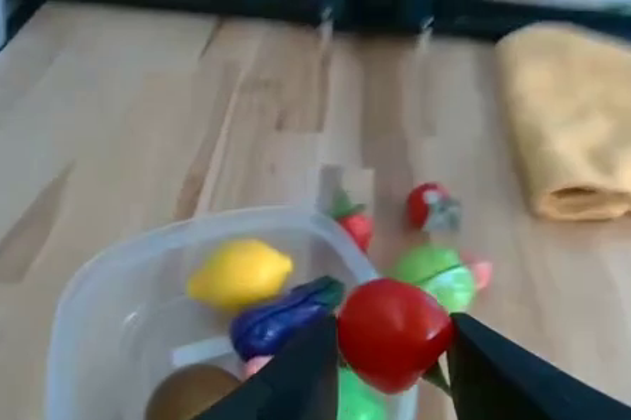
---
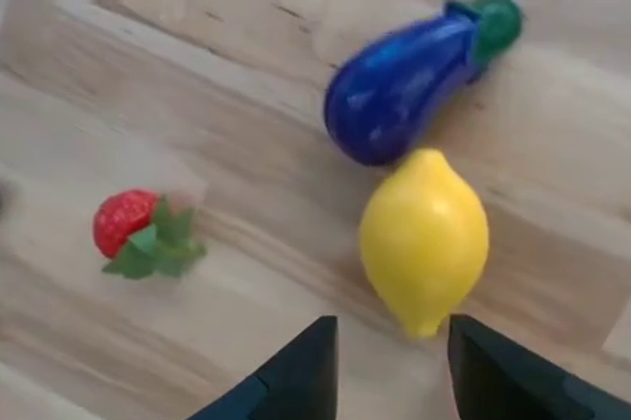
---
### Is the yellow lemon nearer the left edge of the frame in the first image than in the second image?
yes

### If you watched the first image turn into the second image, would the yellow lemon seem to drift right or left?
right

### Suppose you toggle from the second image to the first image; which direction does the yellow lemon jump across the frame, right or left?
left

